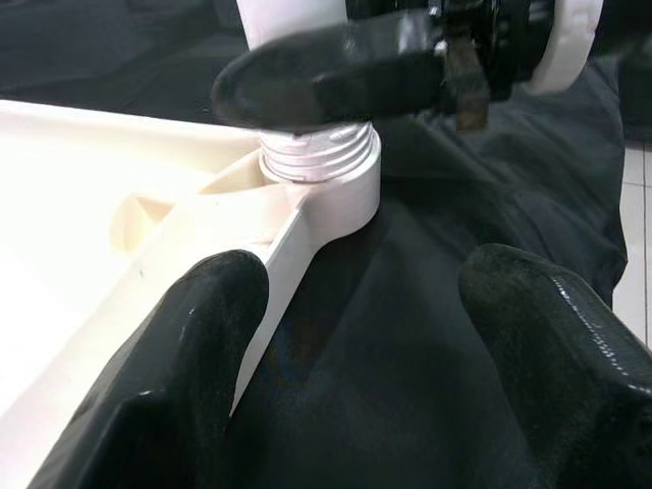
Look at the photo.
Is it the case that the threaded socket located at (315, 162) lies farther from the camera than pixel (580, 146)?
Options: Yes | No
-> No
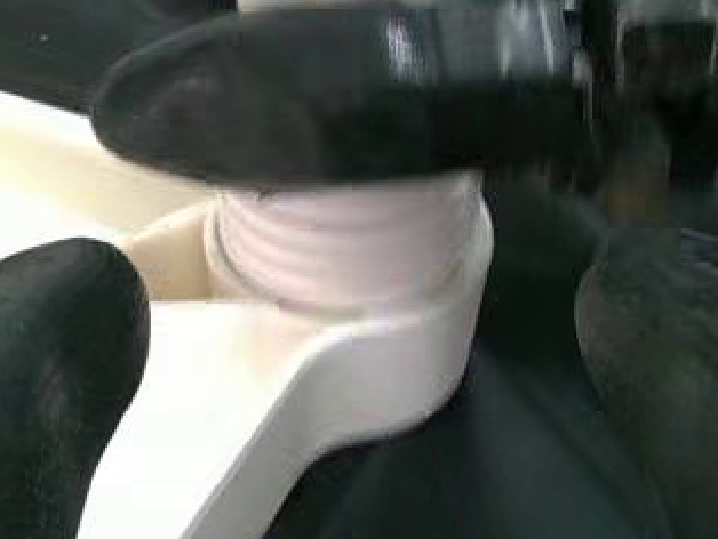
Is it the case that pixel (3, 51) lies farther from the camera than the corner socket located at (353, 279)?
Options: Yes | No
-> Yes
